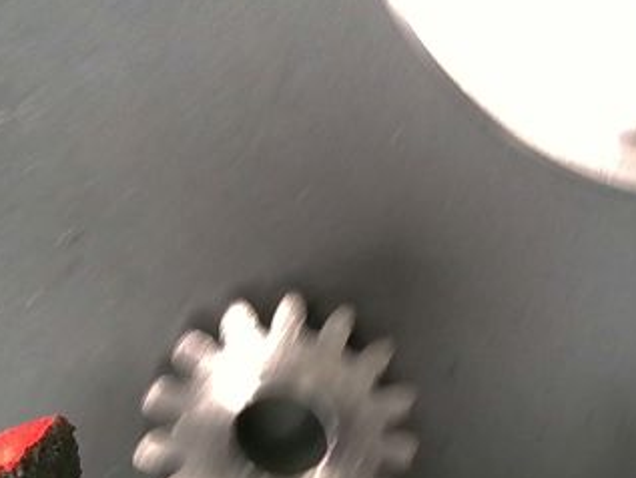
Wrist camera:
(1) Estimate depth: the surface at (307, 51).
Solution: Estimated at 13.8 cm.
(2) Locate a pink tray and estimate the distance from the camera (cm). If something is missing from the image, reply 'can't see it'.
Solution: can't see it
